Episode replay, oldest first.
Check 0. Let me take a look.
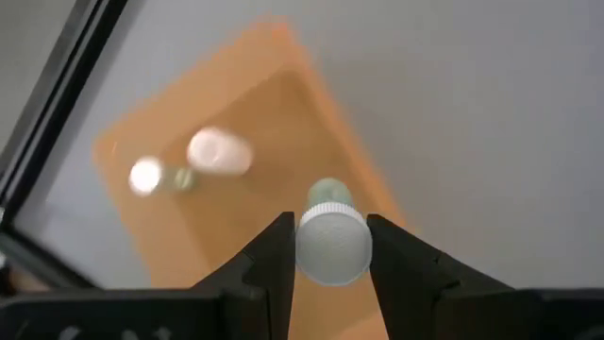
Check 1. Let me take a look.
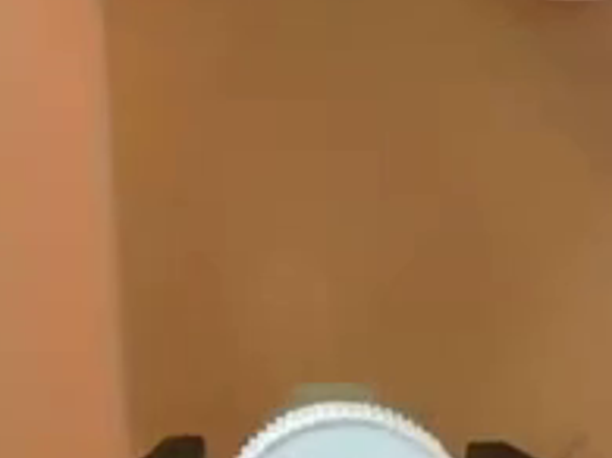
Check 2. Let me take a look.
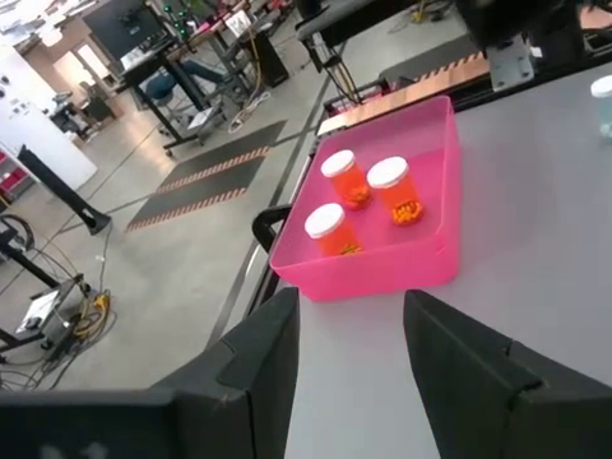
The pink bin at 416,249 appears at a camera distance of 352 mm.
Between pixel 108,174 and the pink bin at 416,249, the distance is 5423 mm.
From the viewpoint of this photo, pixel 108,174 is 5109 mm away.
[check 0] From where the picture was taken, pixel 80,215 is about 325 mm away.
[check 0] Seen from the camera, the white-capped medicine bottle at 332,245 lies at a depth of 96 mm.
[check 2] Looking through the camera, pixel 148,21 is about 3616 mm away.
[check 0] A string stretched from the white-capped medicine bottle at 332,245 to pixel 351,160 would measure 188 mm.
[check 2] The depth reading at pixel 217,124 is 4361 mm.
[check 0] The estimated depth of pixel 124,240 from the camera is 315 mm.
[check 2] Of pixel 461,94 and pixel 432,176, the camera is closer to pixel 432,176.
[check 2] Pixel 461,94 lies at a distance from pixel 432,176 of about 183 mm.
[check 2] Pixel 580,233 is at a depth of 339 mm.
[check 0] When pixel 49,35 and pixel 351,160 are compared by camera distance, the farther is pixel 49,35.
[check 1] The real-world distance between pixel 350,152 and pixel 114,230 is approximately 43 mm.
